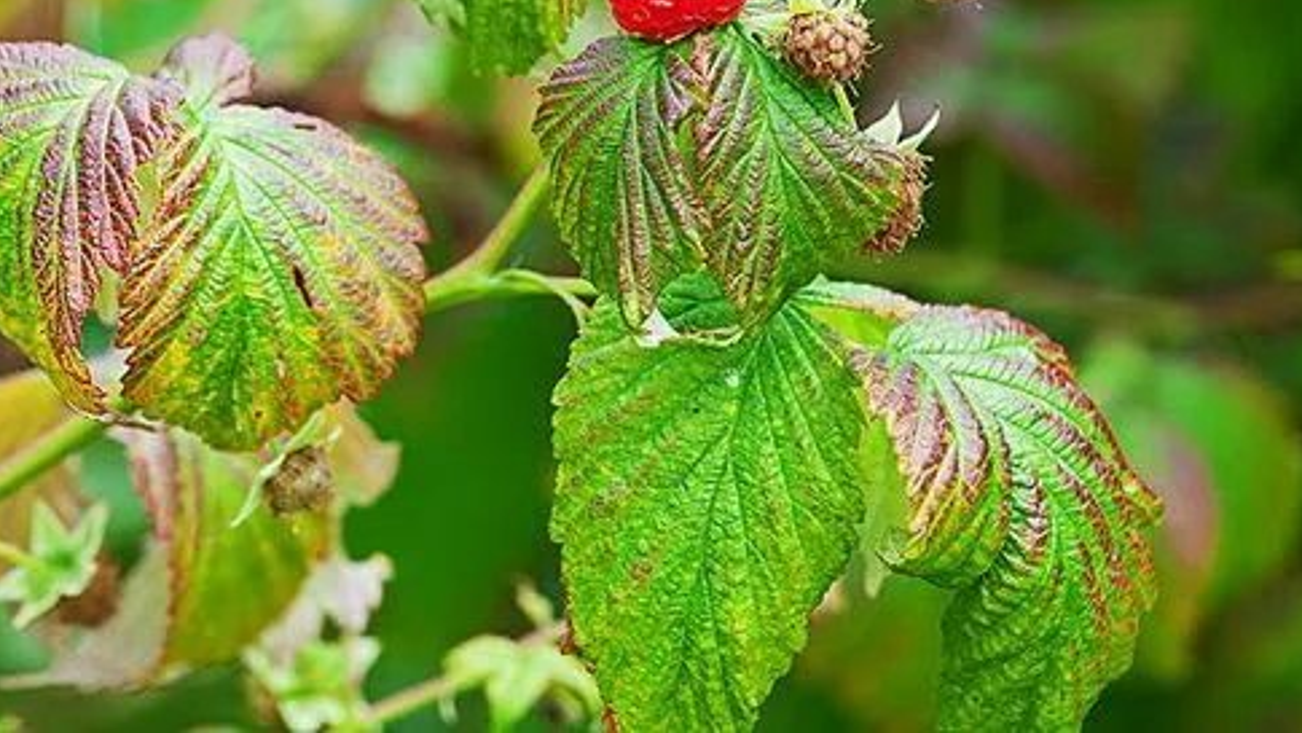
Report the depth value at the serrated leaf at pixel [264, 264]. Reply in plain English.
It's roughly 46.1 cm from the lens.
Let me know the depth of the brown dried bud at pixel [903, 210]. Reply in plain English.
The camera is 45.6 cm from the brown dried bud at pixel [903, 210].
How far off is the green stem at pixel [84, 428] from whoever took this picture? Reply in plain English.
Estimated at 49.7 cm.
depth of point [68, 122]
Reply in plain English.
The camera is 47.1 cm from point [68, 122].
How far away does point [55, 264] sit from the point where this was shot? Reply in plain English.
I'd say 46.3 cm.
